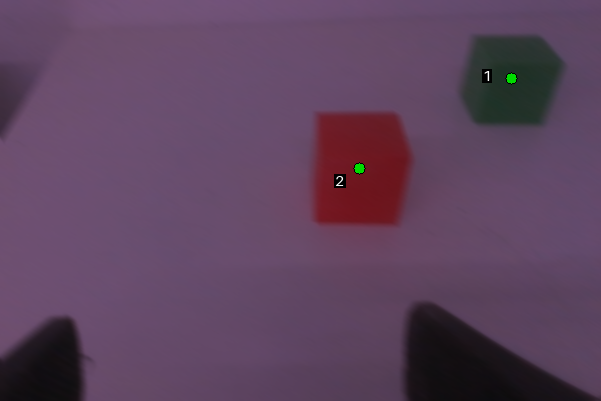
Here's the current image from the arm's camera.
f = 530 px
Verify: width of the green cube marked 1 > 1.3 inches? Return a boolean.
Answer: True
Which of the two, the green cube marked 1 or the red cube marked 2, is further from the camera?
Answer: The green cube.
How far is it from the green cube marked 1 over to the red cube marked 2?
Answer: 6.6 inches.
